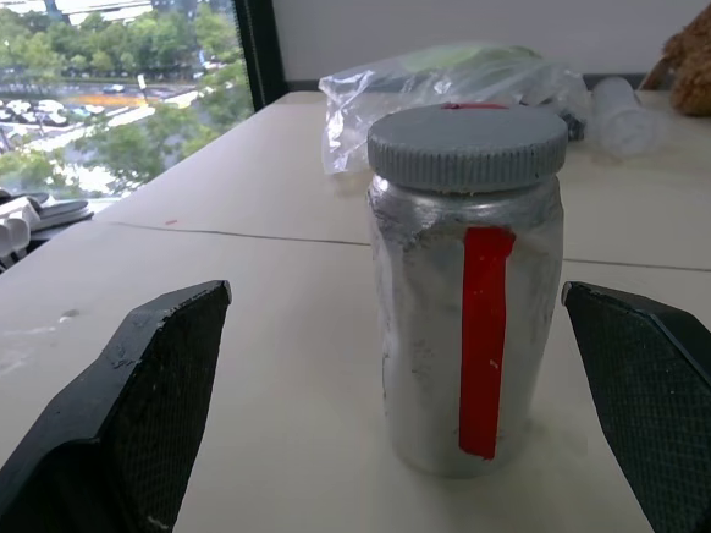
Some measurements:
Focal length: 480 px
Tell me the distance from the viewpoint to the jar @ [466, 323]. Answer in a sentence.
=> The camera depth at the jar @ [466, 323] is 115 mm.
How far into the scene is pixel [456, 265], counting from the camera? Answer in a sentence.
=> The estimated depth of pixel [456, 265] from the camera is 107 mm.
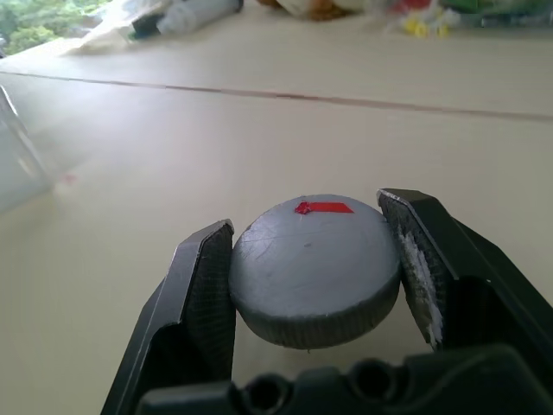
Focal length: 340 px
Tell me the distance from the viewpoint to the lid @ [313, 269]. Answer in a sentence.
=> The camera depth at the lid @ [313, 269] is 82 mm.
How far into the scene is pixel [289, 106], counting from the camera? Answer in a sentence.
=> The estimated depth of pixel [289, 106] from the camera is 231 mm.
